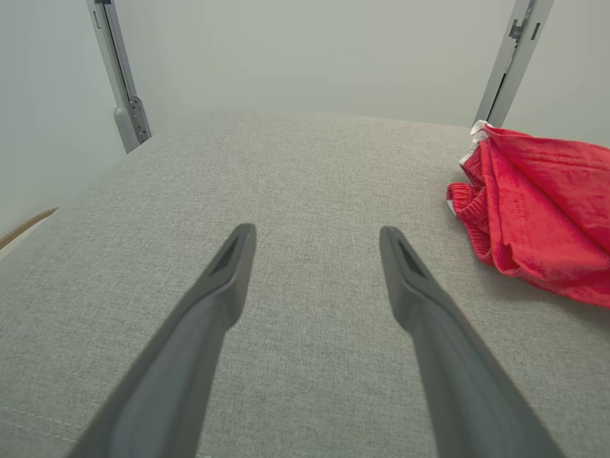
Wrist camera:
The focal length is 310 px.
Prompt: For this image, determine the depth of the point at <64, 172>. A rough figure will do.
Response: 657 millimeters.

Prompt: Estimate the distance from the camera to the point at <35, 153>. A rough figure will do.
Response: 584 millimeters.

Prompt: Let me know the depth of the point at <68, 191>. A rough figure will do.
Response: 675 millimeters.

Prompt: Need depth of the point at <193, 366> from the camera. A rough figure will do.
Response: 66 millimeters.

